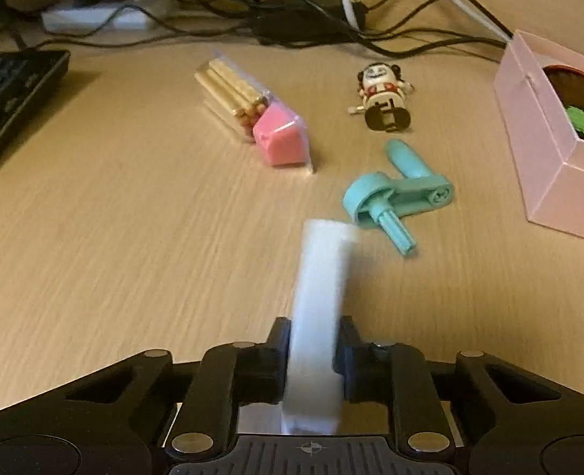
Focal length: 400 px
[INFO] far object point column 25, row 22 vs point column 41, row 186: point column 25, row 22
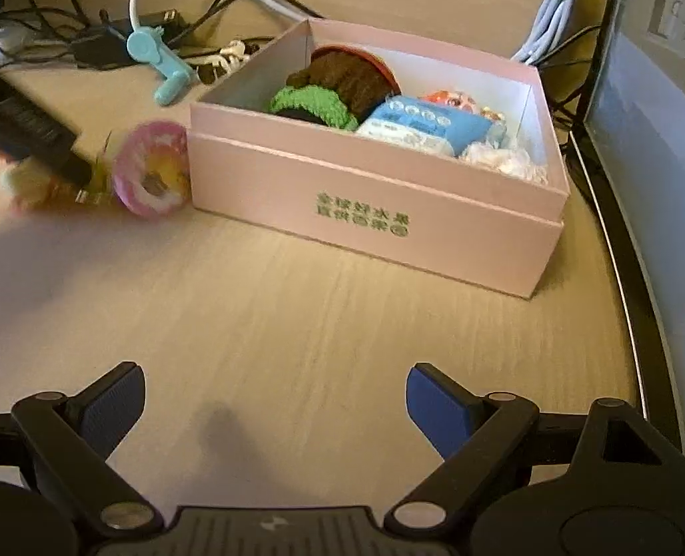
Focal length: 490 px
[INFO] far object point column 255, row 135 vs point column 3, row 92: point column 255, row 135
